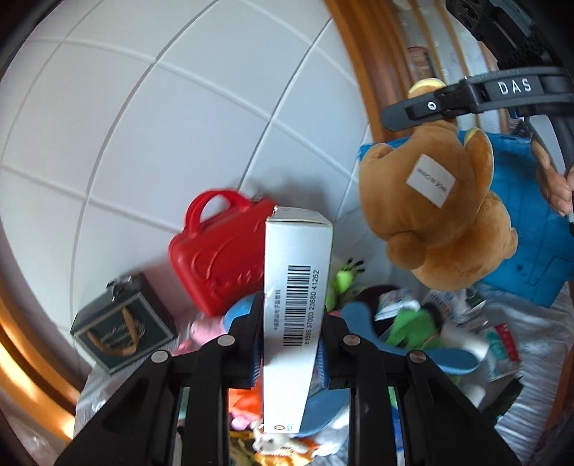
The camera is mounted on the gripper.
camera-to-white quilted wall panel at pixel column 161, row 125 distance (centimeters):
46.3
the red carry case at pixel column 219, row 258 depth estimate (centimeters):
46.4
Euclidean the tall white box at pixel column 296, row 308–the dark gift box at pixel column 122, row 326 (centimeters):
56.4
distance from camera to the dark gift box at pixel column 122, row 326 (centimeters):
41.2
additional distance the spot at pixel column 298, row 106 beyond the tall white box at pixel column 296, row 308 (centimeters):
58.6
